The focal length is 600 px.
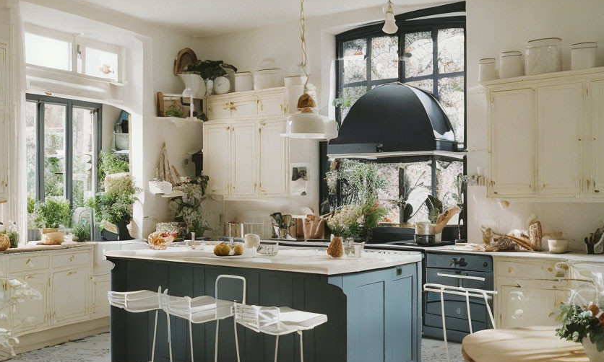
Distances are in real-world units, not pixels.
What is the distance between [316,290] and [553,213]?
2.94 metres

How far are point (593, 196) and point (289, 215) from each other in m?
3.26

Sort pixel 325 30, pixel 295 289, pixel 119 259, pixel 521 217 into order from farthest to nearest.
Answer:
pixel 325 30 → pixel 521 217 → pixel 119 259 → pixel 295 289

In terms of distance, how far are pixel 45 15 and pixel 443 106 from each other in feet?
14.2

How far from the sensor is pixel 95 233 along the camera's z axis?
714cm

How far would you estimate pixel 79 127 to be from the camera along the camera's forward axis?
7223 millimetres

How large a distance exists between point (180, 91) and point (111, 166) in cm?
128

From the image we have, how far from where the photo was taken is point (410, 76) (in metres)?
6.80

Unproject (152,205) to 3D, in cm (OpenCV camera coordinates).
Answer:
(-180, 30, 713)

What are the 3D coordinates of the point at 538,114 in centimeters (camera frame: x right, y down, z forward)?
(216, -61, 553)

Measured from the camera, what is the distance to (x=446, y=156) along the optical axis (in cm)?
640

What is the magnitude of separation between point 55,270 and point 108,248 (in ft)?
2.54

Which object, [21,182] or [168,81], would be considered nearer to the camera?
[21,182]

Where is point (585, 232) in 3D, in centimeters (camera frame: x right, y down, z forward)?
(262, 48, 561)

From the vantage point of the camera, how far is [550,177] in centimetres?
547

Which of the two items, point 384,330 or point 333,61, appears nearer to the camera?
point 384,330

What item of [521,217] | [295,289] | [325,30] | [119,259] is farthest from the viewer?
[325,30]

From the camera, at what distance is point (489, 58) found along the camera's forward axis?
5.90 meters

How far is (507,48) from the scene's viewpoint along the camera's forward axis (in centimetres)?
599

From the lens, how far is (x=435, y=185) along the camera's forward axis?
21.7 feet

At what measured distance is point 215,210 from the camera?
7.79 metres

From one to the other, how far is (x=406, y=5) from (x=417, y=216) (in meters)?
2.32

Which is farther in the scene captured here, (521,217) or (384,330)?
(521,217)
